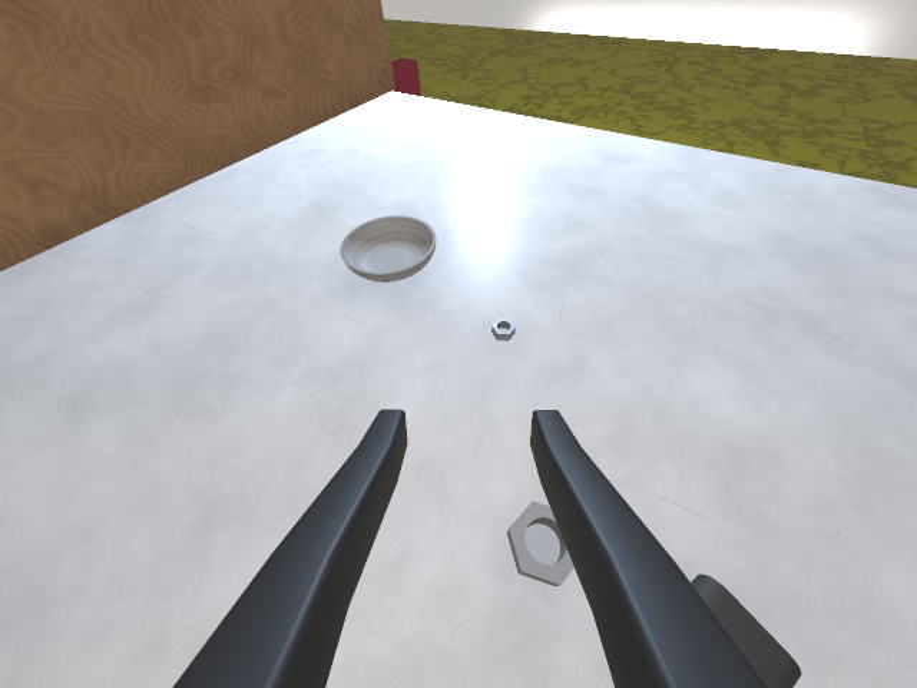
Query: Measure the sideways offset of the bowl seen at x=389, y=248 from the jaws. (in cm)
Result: 8.0 cm left to line up with the bowl seen at x=389, y=248.
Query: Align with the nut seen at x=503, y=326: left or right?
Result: That's right.
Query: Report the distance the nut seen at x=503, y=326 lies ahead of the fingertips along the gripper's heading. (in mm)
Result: 152 mm from the fingertips.
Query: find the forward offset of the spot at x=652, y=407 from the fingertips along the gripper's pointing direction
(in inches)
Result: The spot at x=652, y=407 is 3.6 in ahead.
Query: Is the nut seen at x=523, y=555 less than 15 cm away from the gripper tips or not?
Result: Yes.
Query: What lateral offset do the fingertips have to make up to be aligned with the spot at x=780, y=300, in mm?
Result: About 256 mm right, I think.
